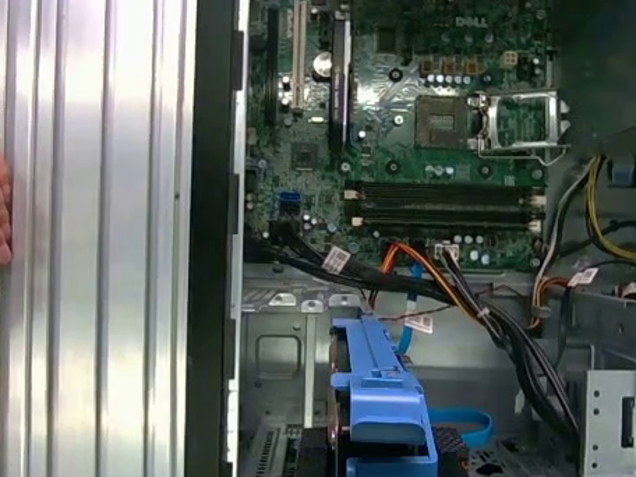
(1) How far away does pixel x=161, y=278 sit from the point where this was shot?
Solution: 0.464 metres
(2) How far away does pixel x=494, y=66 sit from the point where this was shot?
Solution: 0.445 metres
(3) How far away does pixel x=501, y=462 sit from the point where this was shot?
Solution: 0.423 metres
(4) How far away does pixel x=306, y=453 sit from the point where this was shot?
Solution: 0.138 metres
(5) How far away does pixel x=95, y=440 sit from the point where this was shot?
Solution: 0.463 metres
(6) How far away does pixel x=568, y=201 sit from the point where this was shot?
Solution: 0.438 metres
